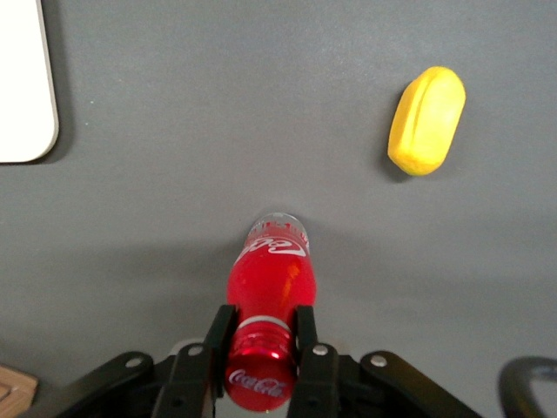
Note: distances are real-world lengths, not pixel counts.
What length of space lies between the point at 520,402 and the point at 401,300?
0.544 ft

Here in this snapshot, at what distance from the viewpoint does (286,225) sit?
0.836 ft

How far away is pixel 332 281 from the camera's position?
31.0 cm

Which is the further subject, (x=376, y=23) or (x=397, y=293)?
(x=397, y=293)

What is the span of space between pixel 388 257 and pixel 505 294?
0.12m

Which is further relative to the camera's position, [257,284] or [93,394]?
[257,284]

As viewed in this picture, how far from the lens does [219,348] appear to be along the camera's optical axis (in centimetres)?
11.8

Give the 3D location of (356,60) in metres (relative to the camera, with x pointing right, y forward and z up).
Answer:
(0.060, 0.274, 0.122)

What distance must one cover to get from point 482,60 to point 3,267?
0.46 meters

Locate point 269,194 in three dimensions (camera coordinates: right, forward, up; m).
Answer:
(-0.012, 0.295, 0.013)

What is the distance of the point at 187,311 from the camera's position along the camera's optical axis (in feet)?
1.04

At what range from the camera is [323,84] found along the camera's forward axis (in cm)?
27.8

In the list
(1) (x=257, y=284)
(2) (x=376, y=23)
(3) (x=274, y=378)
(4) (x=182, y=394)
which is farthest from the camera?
(2) (x=376, y=23)

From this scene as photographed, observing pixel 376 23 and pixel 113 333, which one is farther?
pixel 113 333

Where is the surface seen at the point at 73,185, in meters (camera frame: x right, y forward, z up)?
(-0.186, 0.297, 0.021)

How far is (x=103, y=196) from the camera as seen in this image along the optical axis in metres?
0.30

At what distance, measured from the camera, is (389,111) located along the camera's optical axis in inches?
11.05

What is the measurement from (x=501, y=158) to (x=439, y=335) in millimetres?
173

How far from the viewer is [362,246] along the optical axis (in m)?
0.30

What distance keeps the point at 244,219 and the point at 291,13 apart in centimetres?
17.4

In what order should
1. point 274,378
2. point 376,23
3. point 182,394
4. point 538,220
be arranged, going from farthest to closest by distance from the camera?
point 538,220
point 376,23
point 274,378
point 182,394

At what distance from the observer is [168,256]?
308 mm

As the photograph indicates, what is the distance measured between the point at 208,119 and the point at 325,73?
10.5cm
